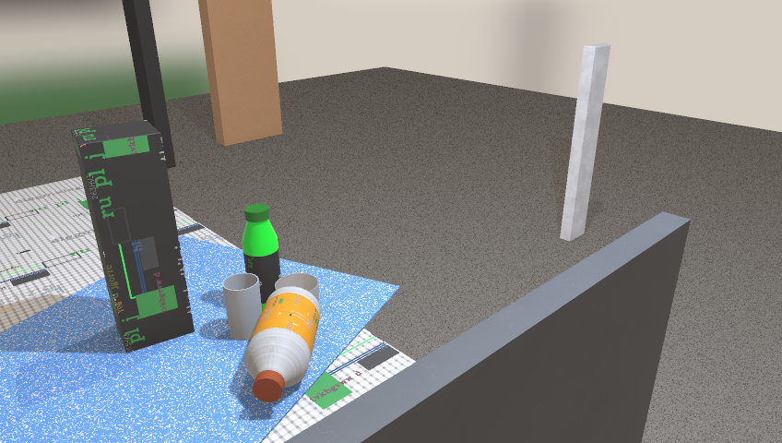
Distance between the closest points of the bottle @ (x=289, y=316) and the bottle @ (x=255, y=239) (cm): 4.9
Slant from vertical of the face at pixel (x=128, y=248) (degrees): 0
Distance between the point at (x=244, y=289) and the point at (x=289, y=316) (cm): 7.9
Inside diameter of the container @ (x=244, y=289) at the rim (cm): 4.1
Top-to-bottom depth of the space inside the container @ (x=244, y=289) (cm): 6.8
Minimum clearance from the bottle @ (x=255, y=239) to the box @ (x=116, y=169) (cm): 7.9
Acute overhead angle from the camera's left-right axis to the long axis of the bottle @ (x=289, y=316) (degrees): 89
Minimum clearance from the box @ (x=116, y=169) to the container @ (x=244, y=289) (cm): 4.4
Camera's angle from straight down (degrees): 66
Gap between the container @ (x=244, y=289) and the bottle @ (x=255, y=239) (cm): 2.1
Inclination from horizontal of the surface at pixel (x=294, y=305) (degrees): 19
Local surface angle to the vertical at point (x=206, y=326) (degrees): 90
